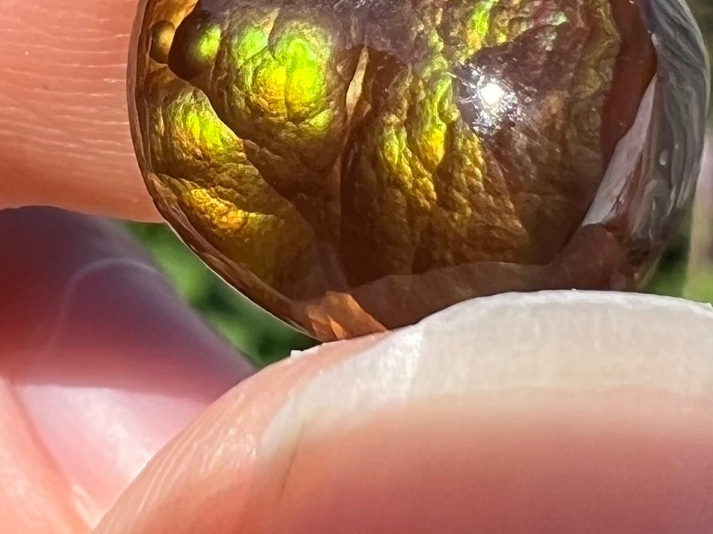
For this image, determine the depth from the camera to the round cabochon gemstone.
~0.050 m

